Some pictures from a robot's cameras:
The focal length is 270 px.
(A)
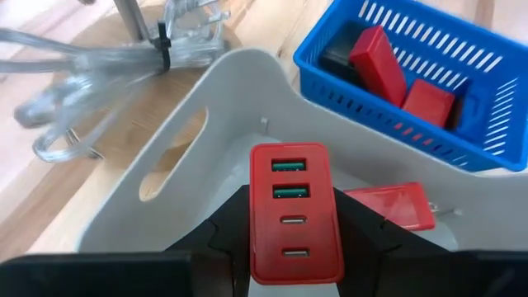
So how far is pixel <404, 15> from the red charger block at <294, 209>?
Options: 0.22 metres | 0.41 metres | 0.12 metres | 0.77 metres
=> 0.22 metres
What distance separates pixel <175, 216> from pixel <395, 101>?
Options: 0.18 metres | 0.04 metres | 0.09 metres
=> 0.18 metres
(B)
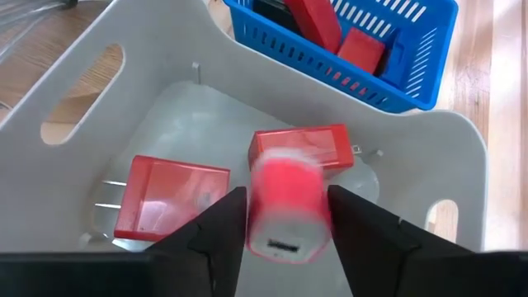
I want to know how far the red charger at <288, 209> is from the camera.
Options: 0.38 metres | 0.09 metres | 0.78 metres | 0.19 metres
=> 0.09 metres
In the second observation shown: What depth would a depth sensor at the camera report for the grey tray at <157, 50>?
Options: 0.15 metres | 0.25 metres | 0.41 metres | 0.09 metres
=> 0.15 metres
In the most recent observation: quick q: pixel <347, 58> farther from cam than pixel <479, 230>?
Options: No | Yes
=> Yes
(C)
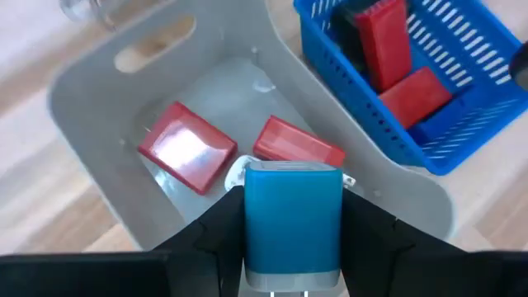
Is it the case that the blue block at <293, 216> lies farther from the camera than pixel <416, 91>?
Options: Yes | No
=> No
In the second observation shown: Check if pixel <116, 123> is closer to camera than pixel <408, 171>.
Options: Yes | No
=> Yes
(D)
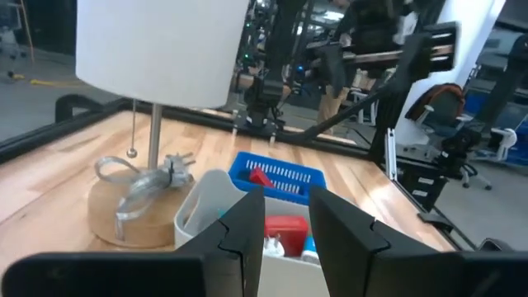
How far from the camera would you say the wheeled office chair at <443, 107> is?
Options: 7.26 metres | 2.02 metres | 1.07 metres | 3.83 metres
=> 3.83 metres
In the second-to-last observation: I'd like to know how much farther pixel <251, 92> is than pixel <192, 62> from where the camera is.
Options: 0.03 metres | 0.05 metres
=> 0.03 metres
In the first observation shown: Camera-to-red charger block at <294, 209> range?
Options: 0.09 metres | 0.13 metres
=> 0.09 metres
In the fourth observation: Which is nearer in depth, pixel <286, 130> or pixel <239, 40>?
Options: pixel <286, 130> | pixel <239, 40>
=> pixel <239, 40>
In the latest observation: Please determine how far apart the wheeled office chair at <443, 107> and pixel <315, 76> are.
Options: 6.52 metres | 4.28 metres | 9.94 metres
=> 4.28 metres
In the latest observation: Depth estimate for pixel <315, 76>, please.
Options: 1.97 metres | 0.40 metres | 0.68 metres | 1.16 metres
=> 0.40 metres
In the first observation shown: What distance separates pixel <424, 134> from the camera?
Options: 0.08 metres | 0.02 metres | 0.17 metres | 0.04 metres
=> 0.17 metres
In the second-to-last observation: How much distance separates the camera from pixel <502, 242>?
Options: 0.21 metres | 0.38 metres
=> 0.21 metres
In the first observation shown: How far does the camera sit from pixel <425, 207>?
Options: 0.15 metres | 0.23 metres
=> 0.15 metres
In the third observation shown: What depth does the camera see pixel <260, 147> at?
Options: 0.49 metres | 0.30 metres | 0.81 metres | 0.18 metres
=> 0.18 metres
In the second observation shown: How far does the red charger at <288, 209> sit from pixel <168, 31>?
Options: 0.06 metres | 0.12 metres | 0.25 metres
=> 0.12 metres
